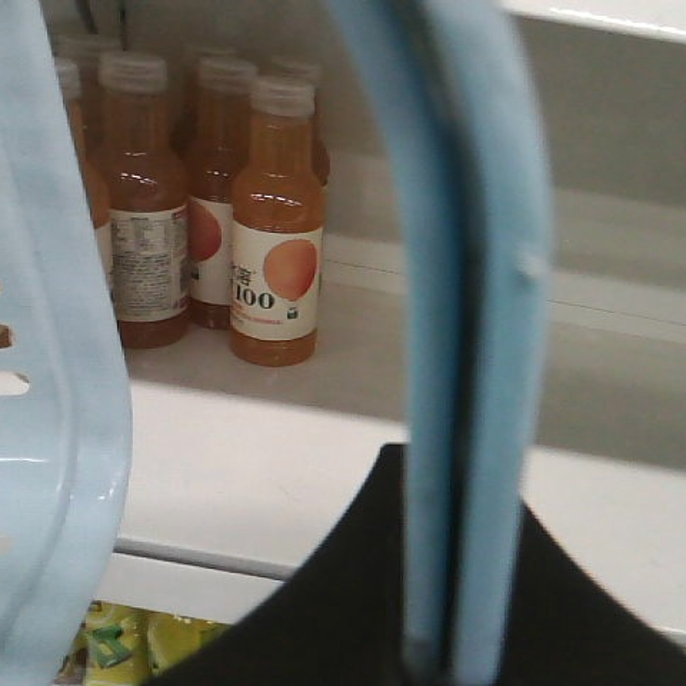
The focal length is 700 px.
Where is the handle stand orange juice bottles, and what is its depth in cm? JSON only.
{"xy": [275, 229], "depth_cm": 49.5}
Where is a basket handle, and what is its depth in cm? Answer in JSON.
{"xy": [469, 315], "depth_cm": 7.1}
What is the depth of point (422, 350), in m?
0.072
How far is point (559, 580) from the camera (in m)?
0.073
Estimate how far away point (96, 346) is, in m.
0.176
